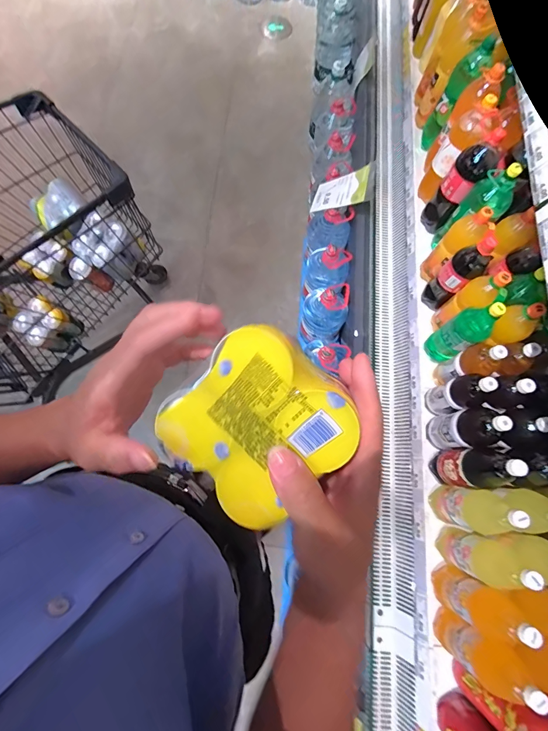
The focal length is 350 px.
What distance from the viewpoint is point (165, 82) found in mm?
1570

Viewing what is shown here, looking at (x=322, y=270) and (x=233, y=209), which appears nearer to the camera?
(x=322, y=270)

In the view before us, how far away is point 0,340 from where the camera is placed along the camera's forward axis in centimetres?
99.5

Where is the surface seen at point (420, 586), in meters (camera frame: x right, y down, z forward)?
(0.356, 0.538, 0.860)

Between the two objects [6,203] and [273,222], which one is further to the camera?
[273,222]

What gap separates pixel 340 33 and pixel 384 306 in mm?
1226

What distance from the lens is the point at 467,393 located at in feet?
2.652

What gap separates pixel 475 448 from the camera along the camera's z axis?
751 millimetres

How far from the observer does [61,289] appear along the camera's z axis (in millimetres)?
969

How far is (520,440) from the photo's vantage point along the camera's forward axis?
2.502 ft

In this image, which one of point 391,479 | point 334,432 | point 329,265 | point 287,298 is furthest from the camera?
point 287,298

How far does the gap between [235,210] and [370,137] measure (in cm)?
60.8

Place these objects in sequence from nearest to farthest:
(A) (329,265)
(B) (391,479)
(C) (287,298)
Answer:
1. (B) (391,479)
2. (A) (329,265)
3. (C) (287,298)

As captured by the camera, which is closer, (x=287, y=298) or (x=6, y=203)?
(x=6, y=203)

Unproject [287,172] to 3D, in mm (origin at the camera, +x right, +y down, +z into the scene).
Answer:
(54, -795, 1455)

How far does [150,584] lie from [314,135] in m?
1.696

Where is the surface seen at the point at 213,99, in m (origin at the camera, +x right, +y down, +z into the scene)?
(-0.271, -1.191, 1.581)

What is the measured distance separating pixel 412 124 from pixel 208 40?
3.547 ft

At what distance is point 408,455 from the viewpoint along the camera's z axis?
3.221 ft

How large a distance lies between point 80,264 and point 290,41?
1735 mm

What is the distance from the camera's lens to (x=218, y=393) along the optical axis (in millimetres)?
235

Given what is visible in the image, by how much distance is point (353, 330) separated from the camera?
3.992 feet

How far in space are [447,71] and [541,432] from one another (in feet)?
3.437
